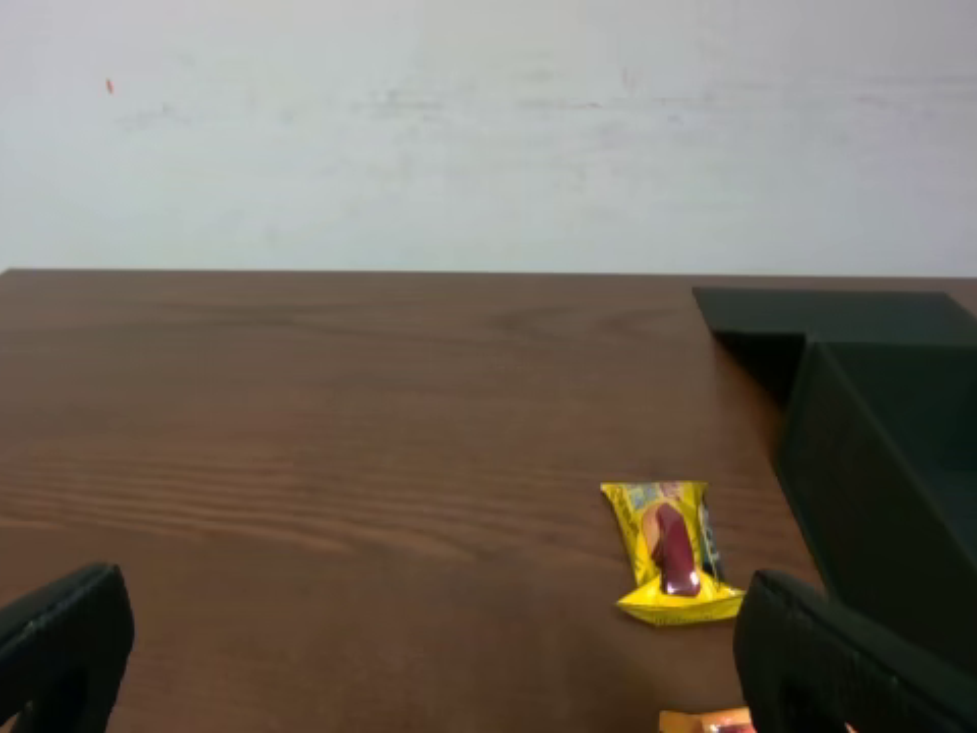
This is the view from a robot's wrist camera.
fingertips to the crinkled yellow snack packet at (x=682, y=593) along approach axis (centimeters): 13.2
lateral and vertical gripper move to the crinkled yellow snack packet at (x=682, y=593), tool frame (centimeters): 10.5 to the right; 13.1 down
